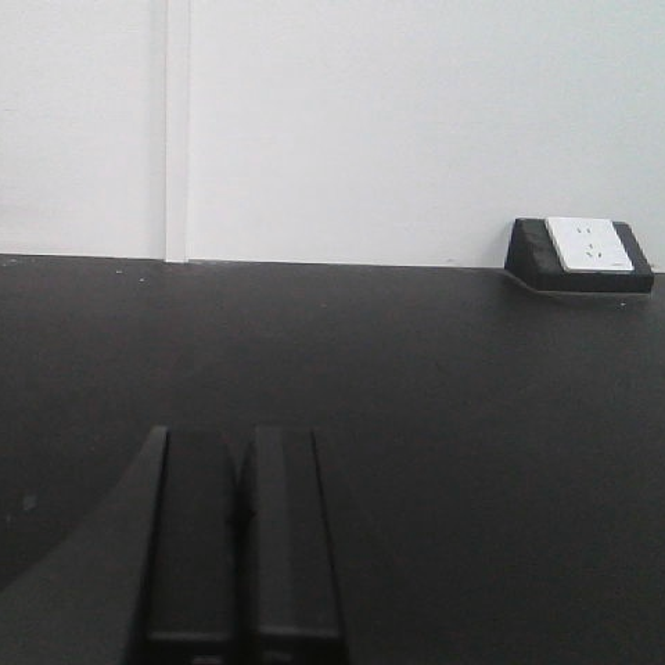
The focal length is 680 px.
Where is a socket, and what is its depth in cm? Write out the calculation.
Pixel: (588, 245)
Edge pixels: (553, 245), (622, 245)
Apparent size = 622 - 553 = 69 px
Physical size ≈ 8.9 cm
Distance from the camera = focal length * physical size / apparent size = 680 * 8.9 / 69 = 87.7 cm
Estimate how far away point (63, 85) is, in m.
0.78
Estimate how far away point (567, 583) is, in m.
0.35
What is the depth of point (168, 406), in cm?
50.8
